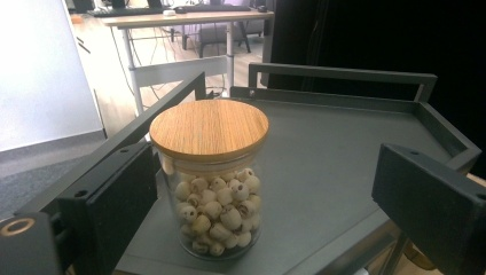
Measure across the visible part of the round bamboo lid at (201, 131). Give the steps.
Actual size ≈ 6.3 cm
Edge pixels: (149, 131), (267, 131)
Size in pixels = 267 − 149 = 118 px
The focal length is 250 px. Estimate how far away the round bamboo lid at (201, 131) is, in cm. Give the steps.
Distance = focal length × actual size ÷ size in pixels = 250 × 6.3 ÷ 118 = 13.3 cm
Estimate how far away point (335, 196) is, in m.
0.21
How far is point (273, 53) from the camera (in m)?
1.52
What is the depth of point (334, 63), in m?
1.40
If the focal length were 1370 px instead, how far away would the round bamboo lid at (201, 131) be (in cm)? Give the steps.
Distance = focal length × actual size ÷ size in pixels = 1370 × 6.3 ÷ 118 = 73.1 cm
